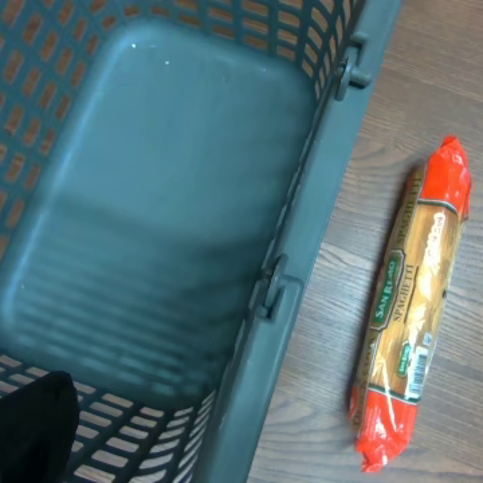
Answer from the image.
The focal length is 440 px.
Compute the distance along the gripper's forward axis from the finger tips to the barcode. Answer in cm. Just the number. 22.7
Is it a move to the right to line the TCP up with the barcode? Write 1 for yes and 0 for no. 1
